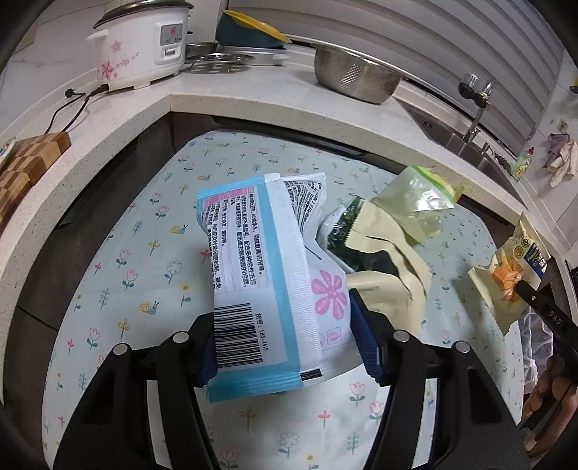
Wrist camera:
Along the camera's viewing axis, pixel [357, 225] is 20 cm out.
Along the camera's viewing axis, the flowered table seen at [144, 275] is 19 cm out.
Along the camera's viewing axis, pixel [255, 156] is 35 cm out.
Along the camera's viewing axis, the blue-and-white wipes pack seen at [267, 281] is 9 cm out.
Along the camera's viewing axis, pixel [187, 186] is 28 cm out.
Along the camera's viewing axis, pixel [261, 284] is 9 cm out.
